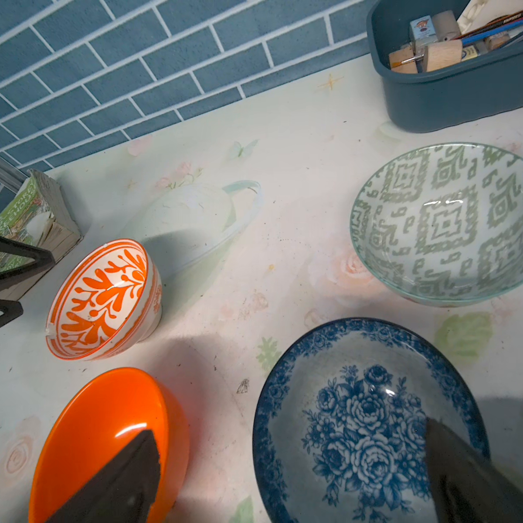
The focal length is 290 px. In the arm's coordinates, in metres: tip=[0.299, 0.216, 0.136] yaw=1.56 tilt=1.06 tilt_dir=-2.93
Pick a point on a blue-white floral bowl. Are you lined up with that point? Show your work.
Blue-white floral bowl: pixel (356, 408)
Going straight down, the gripper lands at: (352, 452)
Error right in the picture: about 0.006 m
Error up in the picture: about 0.025 m
Picture right, in the arm's axes = (cos(yaw), sin(yaw)) = (cos(1.56), sin(1.56)) = (0.011, 1.000)
Picture up, in the arm's axes = (-sin(yaw), cos(yaw)) = (-1.000, 0.011)
Move = error right * picture right + error up * picture up = 0.006 * (0.011, 1.000) + 0.025 * (-1.000, 0.011) = (-0.025, 0.006) m
New position = tip + move = (0.299, 0.216) + (-0.025, 0.006) = (0.274, 0.222) m
Length of the move = sqrt((-0.025)^2 + 0.006^2) = 0.026 m
Lined up (within 0.02 m)? 0.026 >= 0.02, so no
